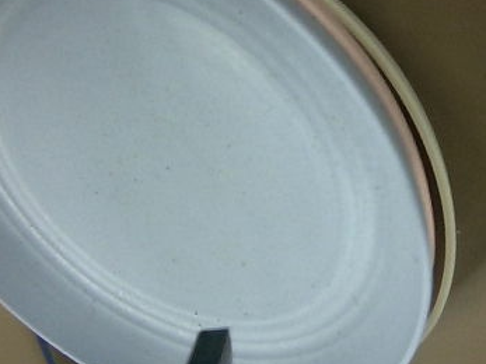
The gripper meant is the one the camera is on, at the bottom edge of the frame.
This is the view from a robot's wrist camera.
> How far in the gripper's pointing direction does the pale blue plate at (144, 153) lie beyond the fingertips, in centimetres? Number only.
11.0
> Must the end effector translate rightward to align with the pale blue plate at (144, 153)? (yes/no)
no
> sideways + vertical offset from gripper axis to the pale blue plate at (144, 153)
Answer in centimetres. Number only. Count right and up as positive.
[-8.1, 3.4]
